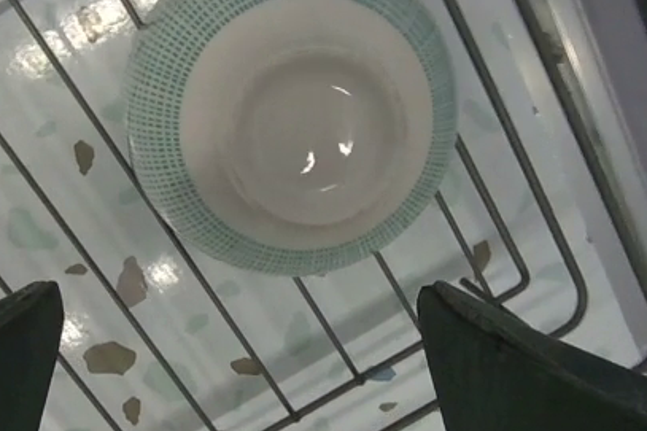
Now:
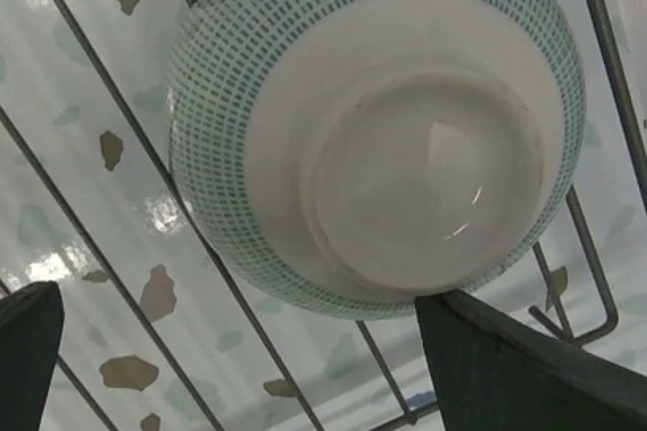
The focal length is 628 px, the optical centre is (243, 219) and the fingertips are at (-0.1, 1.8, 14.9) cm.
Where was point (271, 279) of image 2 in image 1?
[213, 237]
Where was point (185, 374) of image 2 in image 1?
[162, 356]
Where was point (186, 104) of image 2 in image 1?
[135, 100]
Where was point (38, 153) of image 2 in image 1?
[26, 162]
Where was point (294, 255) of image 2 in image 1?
[226, 210]
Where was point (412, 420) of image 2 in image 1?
[361, 381]
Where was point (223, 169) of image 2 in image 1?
[165, 146]
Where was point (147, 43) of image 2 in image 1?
[108, 65]
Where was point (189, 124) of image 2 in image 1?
[138, 115]
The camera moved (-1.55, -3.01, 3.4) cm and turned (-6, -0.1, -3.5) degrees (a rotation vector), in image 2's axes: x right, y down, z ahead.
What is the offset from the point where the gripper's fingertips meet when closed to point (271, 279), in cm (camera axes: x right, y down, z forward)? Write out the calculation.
In image 1: (213, 237)
Lens distortion: small
Corrected for the turn = (213, 237) rotated by (6, 0.1, 3.5) degrees = (215, 169)
Disparity in y = 169 - 279 = -110 px
Pixels from centre = 169 - 219 = -50 px
Depth = (focal length * move down - pixels from centre * move ahead) / disparity = (628 * (-3.01) - (-50) * 3.4) / (-110) = (-1890.28 - (-170)) / (-110) = -1720.28 / (-110) = 15.6 cm
Right of the camera = (x - centre x) * depth / focal length = (271 - 243) * 15.6 / 628 = 0.7 cm
Down from the camera = (y - centre y) * depth / focal length = (279 - 219) * 15.6 / 628 = 1.5 cm
Offset = (right, down, depth) - fingertips = (0.7, 1.5, 15.6) - (-0.1, 1.8, 14.9) = (0.8, -0.3, 0.7) cm
Would closing now pinch that exact spot? maybe
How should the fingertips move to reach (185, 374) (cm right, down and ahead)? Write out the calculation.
In image 1: (162, 356)
Lens distortion: small
Corrected for the turn = (162, 356) rotated by (6, 0.1, 3.5) degrees = (158, 283)
Disparity in y = 283 - 374 = -91 px
Pixels from centre = 283 - 219 = 64 px
Depth = (focal length * move down - pixels from centre * move ahead) / disparity = (628 * (-3.01) - 64 * 3.4) / (-91) = (-1890.28 - 217.6) / (-91) = -2107.88 / (-91) = 23.2 cm
Right of the camera = (x - centre x) * depth / focal length = (185 - 243) * 23.2 / 628 = -2.1 cm
Down from the camera = (y - centre y) * depth / focal length = (374 - 219) * 23.2 / 628 = 5.7 cm
Offset = (right, down, depth) - fingertips = (-2.1, 5.7, 23.2) - (-0.1, 1.8, 14.9) = (-2.0, 3.9, 8.3) cm
Would closing now pinch that exact spot? no
